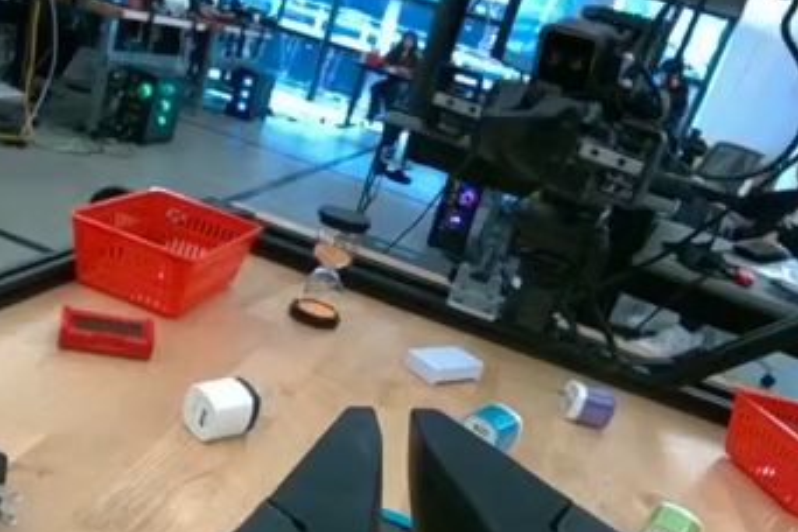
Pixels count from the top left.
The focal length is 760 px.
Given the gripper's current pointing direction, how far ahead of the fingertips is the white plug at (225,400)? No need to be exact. 12 inches.
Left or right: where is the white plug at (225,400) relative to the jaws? Left.
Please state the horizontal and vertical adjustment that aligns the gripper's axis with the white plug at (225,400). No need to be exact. Left 3 inches / down 6 inches.
